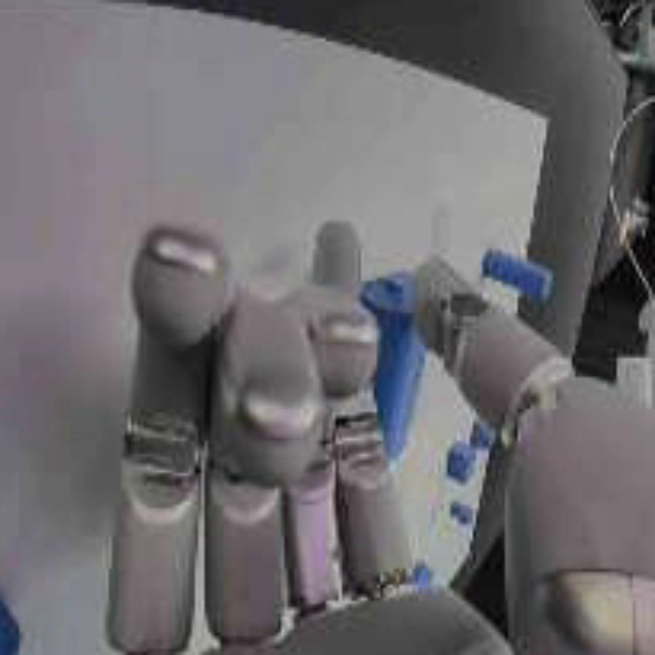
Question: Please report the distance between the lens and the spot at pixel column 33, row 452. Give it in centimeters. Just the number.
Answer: 9.9

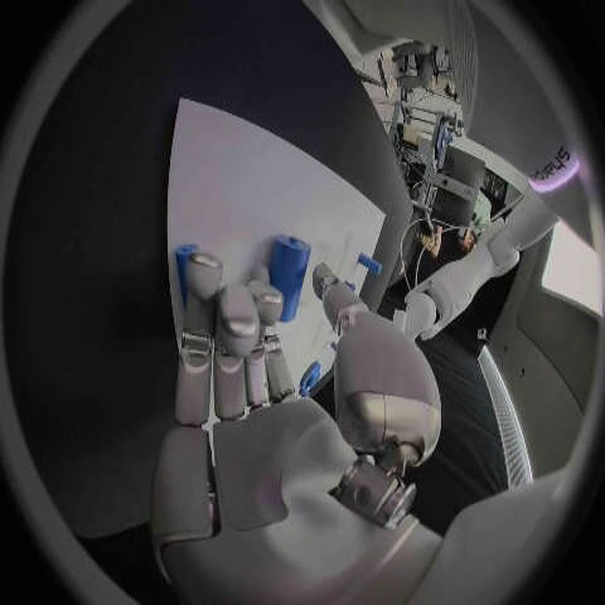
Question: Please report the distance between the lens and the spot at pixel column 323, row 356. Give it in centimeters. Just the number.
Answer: 39.4

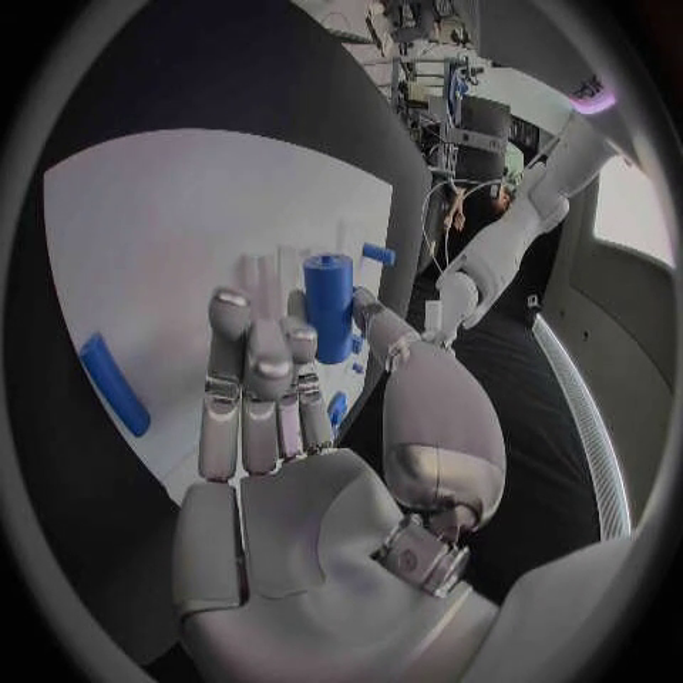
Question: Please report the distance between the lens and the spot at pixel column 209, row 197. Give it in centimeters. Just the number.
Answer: 8.4

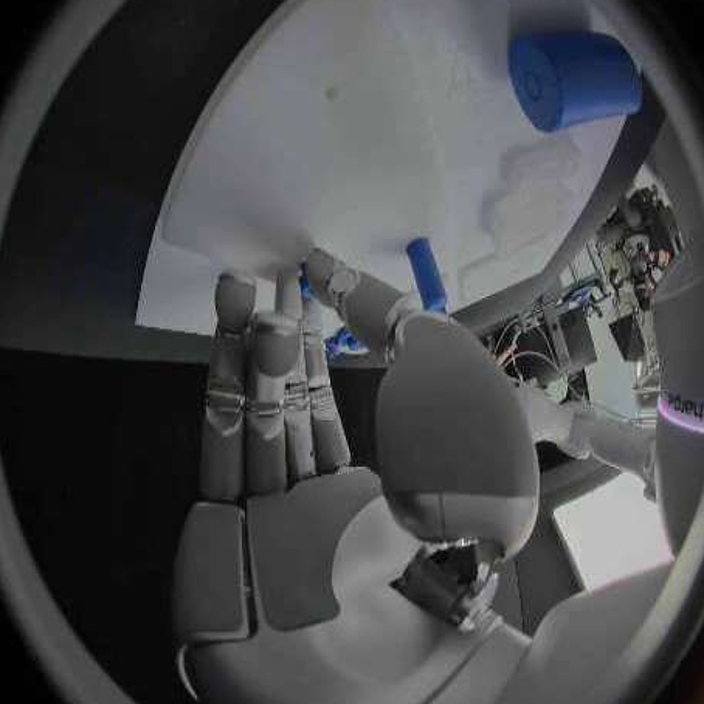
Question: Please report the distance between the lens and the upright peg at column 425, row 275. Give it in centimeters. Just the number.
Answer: 12.0

